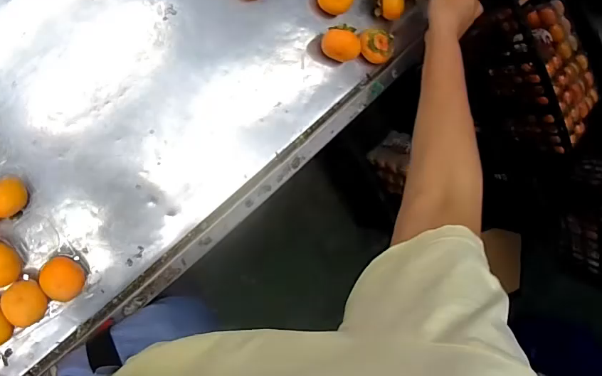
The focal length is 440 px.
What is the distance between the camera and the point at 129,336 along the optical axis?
0.40 meters

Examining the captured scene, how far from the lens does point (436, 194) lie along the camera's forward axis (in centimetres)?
37.6

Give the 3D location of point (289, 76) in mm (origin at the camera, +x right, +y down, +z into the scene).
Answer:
(-12, -136, 527)

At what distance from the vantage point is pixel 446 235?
0.31 m

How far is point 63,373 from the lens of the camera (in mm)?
361

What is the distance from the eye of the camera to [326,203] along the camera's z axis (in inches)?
58.52

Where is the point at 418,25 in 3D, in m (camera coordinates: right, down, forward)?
(0.179, -0.234, 0.596)

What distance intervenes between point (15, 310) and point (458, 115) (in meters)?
0.50

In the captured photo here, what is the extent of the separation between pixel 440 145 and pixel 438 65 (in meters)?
0.11

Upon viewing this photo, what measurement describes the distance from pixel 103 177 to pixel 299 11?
12.40 inches

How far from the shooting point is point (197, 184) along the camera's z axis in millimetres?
488

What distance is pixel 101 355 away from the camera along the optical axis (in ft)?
1.23

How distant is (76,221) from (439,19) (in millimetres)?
483

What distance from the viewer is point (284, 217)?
1396 millimetres

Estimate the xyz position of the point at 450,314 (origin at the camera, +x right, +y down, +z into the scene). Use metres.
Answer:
(0.090, 0.072, 0.240)

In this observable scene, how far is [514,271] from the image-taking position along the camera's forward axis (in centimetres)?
153.1
